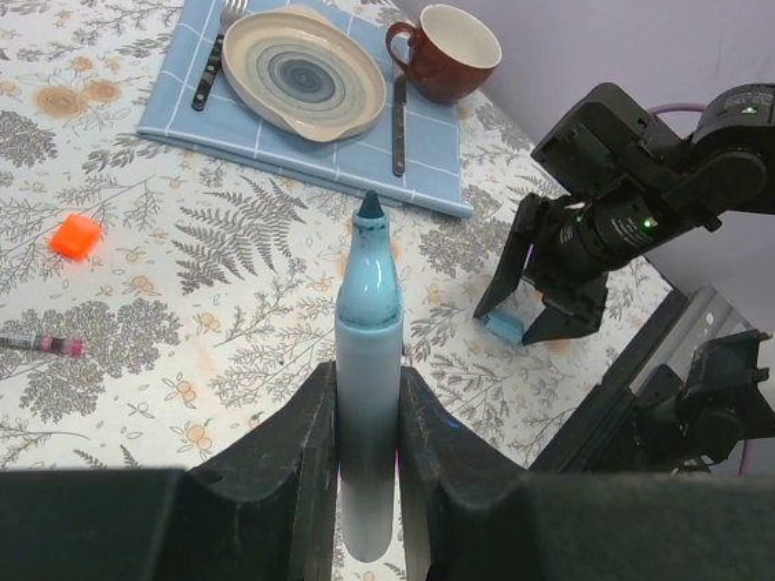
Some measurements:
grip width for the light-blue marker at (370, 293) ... 1.4 centimeters
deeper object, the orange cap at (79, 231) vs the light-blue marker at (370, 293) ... the orange cap
